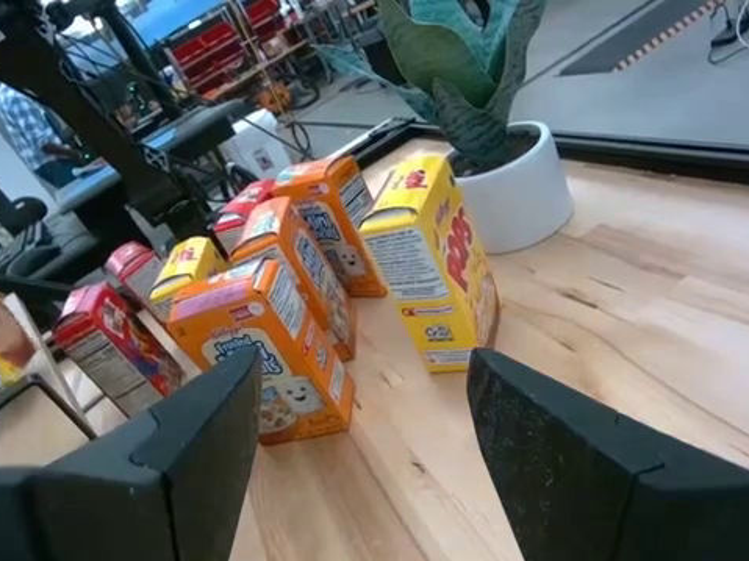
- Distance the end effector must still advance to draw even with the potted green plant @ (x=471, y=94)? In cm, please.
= 31.3
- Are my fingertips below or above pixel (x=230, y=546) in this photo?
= above
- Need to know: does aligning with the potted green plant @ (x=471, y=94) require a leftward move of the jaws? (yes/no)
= no
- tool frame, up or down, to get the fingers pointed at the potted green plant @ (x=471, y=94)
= up
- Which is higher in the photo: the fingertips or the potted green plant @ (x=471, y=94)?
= the potted green plant @ (x=471, y=94)
